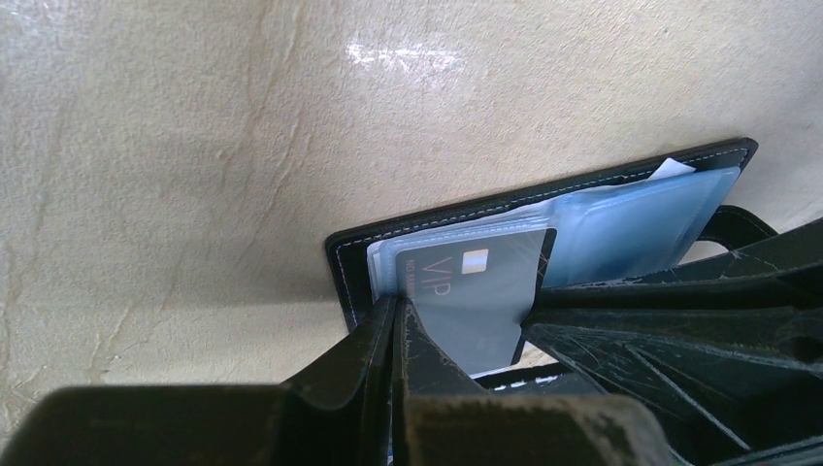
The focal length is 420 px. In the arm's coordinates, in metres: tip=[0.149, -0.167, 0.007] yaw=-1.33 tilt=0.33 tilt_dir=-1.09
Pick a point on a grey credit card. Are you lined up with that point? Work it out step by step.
Grey credit card: at (470, 281)
Spot straight below the gripper: (391, 293)
Offset right in the image ≈ 0.026 m
Offset up in the image ≈ 0.008 m
Image right, in the arm's axes = (cos(yaw), sin(yaw)) = (cos(-1.33), sin(-1.33)) = (0.238, -0.971)
Image up, in the arm's axes = (-sin(yaw), cos(yaw)) = (0.971, 0.238)
Move = offset right * image right + offset up * image up = 0.026 * (0.238, -0.971) + 0.008 * (0.971, 0.238) = (0.014, -0.023) m
Goal = tip + move = (0.149, -0.167) + (0.014, -0.023) = (0.163, -0.190) m
Length of the move = sqrt(0.014^2 + (-0.023)^2) = 0.027 m
Lined up (within 0.02 m)? 0.027 >= 0.02, so no
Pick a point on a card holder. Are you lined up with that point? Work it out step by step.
Card holder: at (724, 154)
Spot straight below the gripper: (391, 293)
Offset right in the image ≈ 0.124 m
Offset up in the image ≈ 0.040 m
Image right, in the arm's axes = (cos(yaw), sin(yaw)) = (cos(-1.33), sin(-1.33)) = (0.238, -0.971)
Image up, in the arm's axes = (-sin(yaw), cos(yaw)) = (0.971, 0.238)
Move = offset right * image right + offset up * image up = 0.124 * (0.238, -0.971) + 0.040 * (0.971, 0.238) = (0.068, -0.111) m
Goal = tip + move = (0.149, -0.167) + (0.068, -0.111) = (0.217, -0.278) m
Length of the move = sqrt(0.068^2 + (-0.111)^2) = 0.130 m
Lined up (within 0.02 m)? 0.130 >= 0.02, so no
